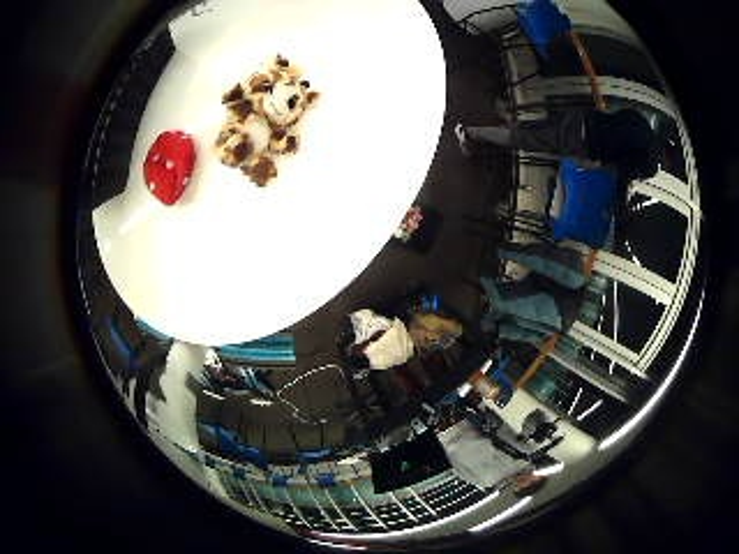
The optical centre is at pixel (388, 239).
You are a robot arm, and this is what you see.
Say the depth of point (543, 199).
1611 mm
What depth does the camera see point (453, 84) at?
1074 mm
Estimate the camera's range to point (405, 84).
255 mm
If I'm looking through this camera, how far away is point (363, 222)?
298 mm
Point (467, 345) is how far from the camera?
1098 mm
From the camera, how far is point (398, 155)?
291 mm
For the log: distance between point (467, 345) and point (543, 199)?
1853 mm
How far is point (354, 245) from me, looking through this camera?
301 mm
